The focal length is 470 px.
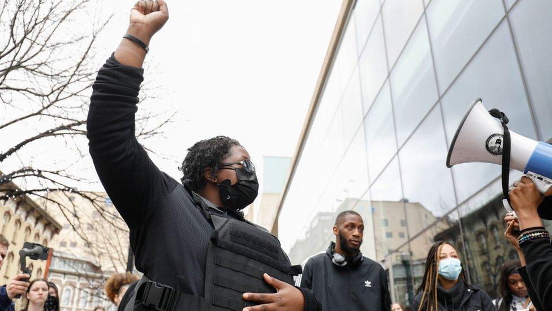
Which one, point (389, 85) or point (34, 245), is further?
point (389, 85)

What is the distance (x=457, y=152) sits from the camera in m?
2.45

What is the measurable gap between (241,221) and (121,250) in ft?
67.8

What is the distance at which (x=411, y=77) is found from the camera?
10.3 m

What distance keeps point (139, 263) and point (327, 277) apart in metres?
3.57

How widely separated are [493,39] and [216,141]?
19.4 ft

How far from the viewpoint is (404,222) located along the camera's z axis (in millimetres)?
10500

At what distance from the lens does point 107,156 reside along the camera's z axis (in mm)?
1658

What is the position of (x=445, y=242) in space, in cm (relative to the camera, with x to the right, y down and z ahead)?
(176, 90, 491)

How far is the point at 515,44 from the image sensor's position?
20.9 feet

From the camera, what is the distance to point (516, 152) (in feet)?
7.25

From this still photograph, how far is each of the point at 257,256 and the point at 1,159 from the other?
842cm

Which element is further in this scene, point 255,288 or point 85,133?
point 85,133

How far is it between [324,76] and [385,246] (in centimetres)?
961

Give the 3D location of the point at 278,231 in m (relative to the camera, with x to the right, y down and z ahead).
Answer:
(0.20, 6.01, 37.41)

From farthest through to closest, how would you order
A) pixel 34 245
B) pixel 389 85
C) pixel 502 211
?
pixel 389 85 > pixel 502 211 > pixel 34 245

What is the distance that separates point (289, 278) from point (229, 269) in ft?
1.25

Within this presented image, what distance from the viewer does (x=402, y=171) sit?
10672 millimetres

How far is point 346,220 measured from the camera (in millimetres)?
5531

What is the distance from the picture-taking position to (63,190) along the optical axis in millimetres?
10117

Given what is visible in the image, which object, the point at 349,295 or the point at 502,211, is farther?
the point at 502,211

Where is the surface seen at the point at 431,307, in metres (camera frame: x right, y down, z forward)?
(1.44, 1.40, 4.37)

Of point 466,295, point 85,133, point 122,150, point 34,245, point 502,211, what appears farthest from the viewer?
point 85,133
